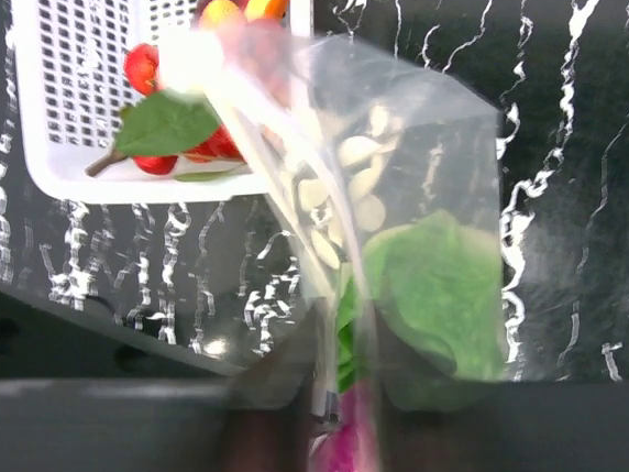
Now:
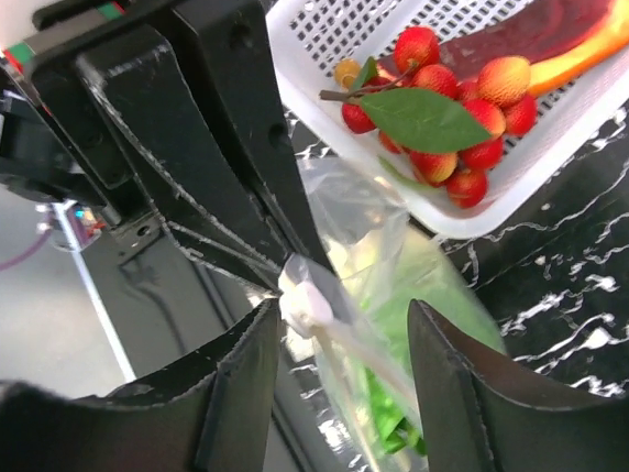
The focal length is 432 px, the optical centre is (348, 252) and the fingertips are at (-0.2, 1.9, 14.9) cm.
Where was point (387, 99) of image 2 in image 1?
[130, 131]
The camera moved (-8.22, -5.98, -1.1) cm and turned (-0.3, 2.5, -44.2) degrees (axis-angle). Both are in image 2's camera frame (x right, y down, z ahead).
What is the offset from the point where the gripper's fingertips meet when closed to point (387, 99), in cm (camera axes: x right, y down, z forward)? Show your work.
Match in image 1: (130, 131)
Lens distortion: small
With the camera's turn undone = (130, 131) rotated by (0.3, -2.5, 44.2) degrees = (258, 0)
Disparity in x = 258 - 387 = -129 px
Pixels from centre = 258 - 348 = -90 px
Depth = (focal length × move right - pixels from centre × move ahead) / disparity = (432 × (-8.22) - (-90) × (-1.1)) / (-129) = (-3551.04 - 99) / (-129) = -3650.04 / (-129) = 28.3 cm
Right of the camera = (x - centre x) × depth / focal length = (387 - 348) × 28.3 / 432 = 2.6 cm
Down from the camera = (y - centre y) × depth / focal length = (99 - 252) × 28.3 / 432 = -10.0 cm
Offset = (right, down, depth) - fingertips = (2.6, -10.0, 28.3) - (-0.2, 1.9, 14.9) = (2.8, -11.9, 13.4) cm
Is that point where the fingertips would close? no
